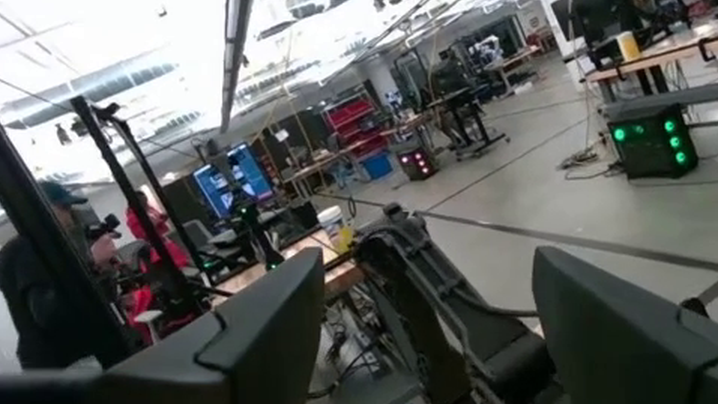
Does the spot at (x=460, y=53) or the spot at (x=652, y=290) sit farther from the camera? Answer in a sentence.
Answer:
It would be the spot at (x=460, y=53).
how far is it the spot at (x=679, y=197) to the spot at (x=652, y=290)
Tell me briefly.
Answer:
About 3.5 feet.
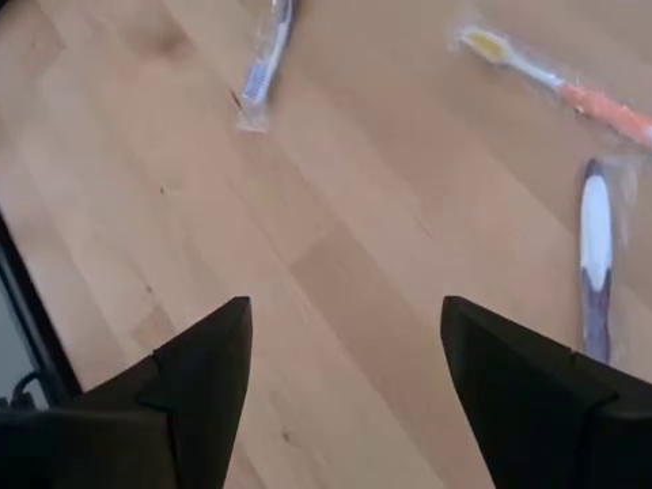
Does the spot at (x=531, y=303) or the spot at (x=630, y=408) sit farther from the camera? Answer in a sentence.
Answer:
It would be the spot at (x=531, y=303).
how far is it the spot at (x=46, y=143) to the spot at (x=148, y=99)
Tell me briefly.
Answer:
About 0.4 feet.
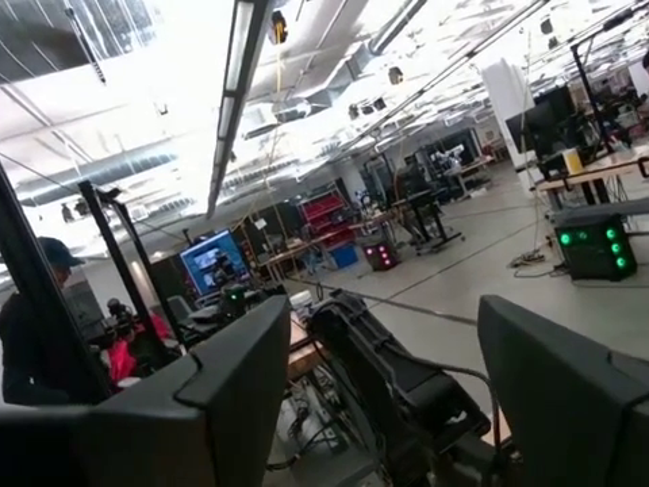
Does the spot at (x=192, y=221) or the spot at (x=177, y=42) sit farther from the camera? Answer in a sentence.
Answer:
It would be the spot at (x=192, y=221).
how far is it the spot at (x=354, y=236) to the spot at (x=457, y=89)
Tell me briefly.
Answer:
About 7.5 feet.
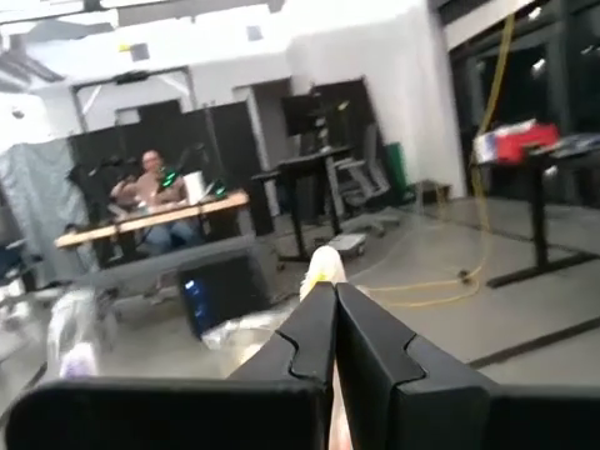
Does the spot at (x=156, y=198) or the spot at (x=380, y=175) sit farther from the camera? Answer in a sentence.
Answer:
It would be the spot at (x=380, y=175).
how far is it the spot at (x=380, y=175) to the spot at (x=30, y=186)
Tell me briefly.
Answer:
About 11.8 feet.
